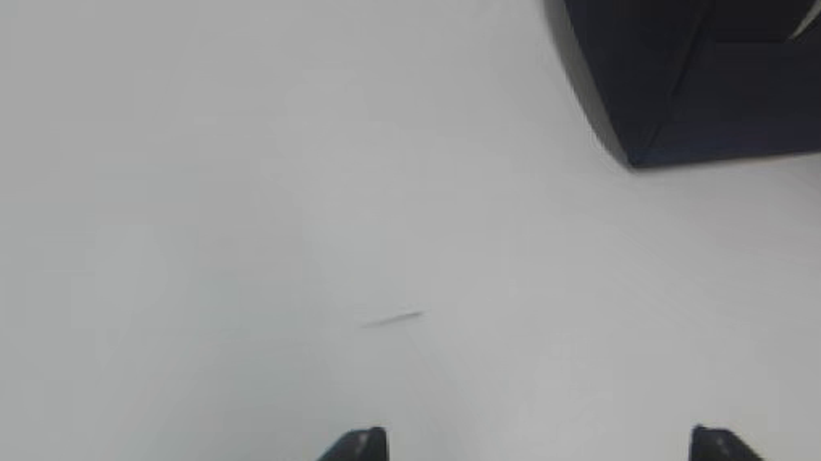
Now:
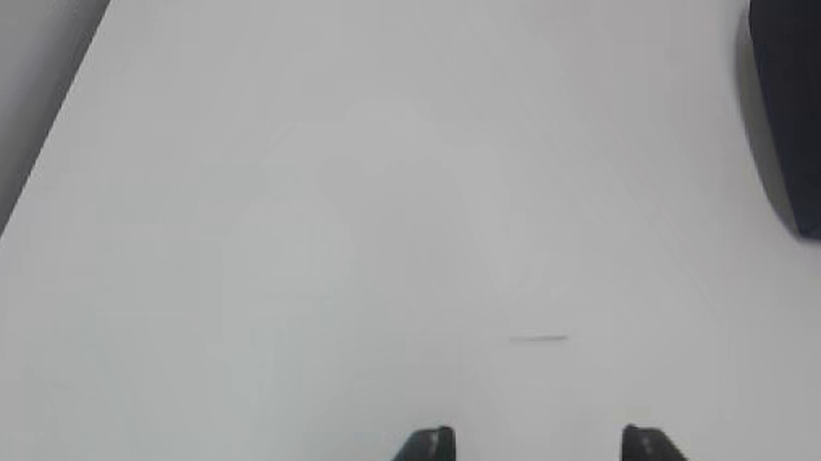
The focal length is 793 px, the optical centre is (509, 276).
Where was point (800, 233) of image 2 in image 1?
[631, 164]
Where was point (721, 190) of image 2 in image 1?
[550, 133]
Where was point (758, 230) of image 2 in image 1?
[591, 168]
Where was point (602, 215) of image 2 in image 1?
[436, 180]
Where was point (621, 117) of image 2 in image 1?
[439, 74]
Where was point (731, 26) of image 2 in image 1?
out of view
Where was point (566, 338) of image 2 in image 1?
[421, 313]
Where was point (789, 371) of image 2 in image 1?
[640, 302]
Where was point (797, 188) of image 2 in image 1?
[621, 121]
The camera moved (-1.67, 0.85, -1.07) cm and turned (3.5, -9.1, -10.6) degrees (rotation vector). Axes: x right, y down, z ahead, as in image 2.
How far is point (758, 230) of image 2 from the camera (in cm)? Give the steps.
In image 1: (591, 168)
Lens distortion: small
Without the rotation = (591, 168) rotated by (-3.5, 9.1, 10.6) degrees = (735, 243)
Shift in x = 735 - 758 = -23 px
Pixels from centre = 735 - 509 = 226 px
Depth = (focal length * move right - pixels from centre * move ahead) / shift = (793 * (-1.67) - 226 * (-1.07)) / (-23) = (-1324.31 - (-241.82)) / (-23) = -1082.49 / (-23) = 47.1 cm
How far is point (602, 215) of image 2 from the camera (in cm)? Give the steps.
In image 1: (436, 180)
Lens distortion: small
Without the rotation = (436, 180) rotated by (-3.5, 9.1, 10.6) degrees = (576, 229)
Shift in x = 576 - 602 = -26 px
Pixels from centre = 576 - 509 = 67 px
Depth = (focal length * move right - pixels from centre * move ahead) / shift = (793 * (-1.67) - 67 * (-1.07)) / (-26) = (-1324.31 - (-71.69)) / (-26) = -1252.62 / (-26) = 48.2 cm
